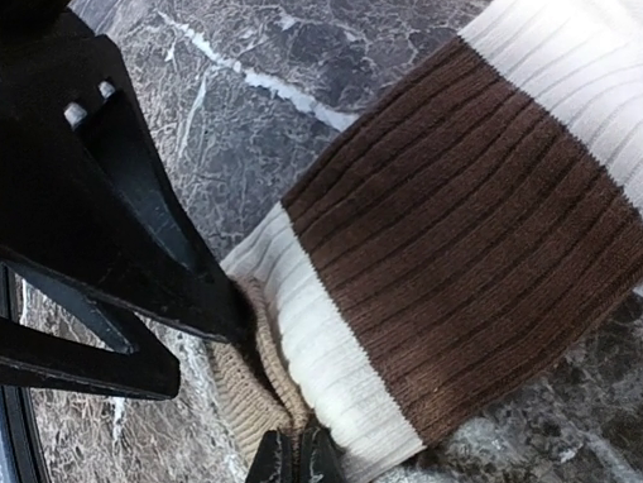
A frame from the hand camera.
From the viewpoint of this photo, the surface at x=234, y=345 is 108 millimetres away.
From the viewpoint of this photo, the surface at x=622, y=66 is 76 millimetres away.
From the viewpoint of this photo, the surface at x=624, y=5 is 76 millimetres away.
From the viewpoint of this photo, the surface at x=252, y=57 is 149 millimetres away.
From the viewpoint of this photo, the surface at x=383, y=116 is 106 millimetres away.
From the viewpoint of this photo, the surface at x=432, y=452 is 85 millimetres away.
